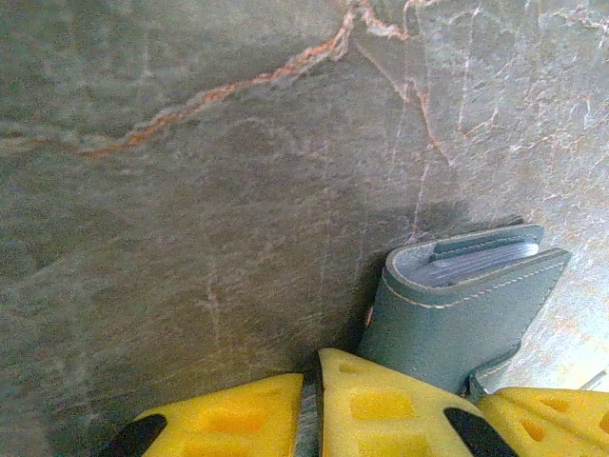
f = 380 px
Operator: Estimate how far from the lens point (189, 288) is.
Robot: 6.0 centimeters
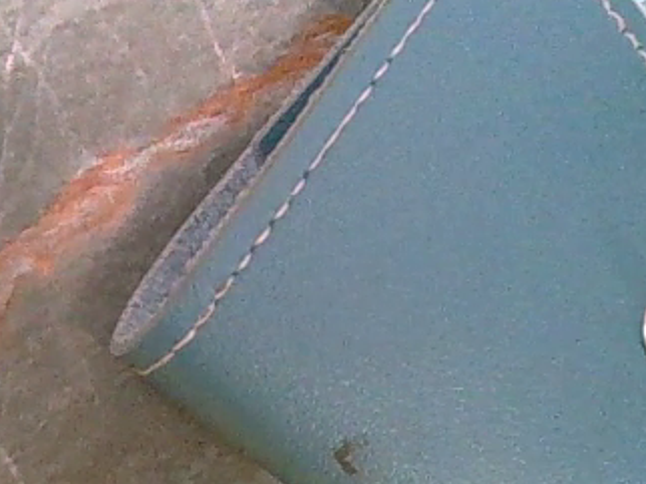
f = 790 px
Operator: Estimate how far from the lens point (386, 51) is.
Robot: 8.2 centimeters
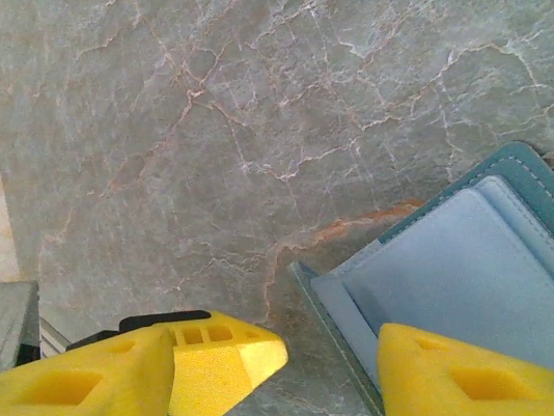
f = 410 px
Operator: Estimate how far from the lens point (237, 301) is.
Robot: 22.2 centimeters
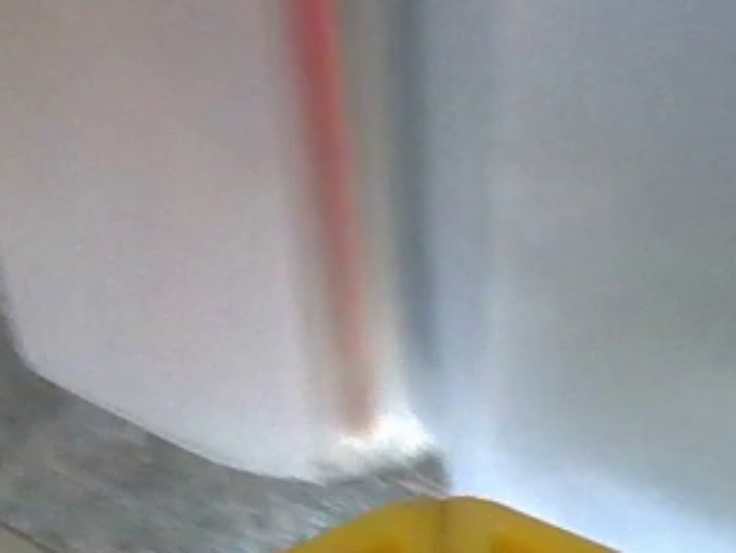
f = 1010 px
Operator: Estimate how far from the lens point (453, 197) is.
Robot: 10.8 centimeters
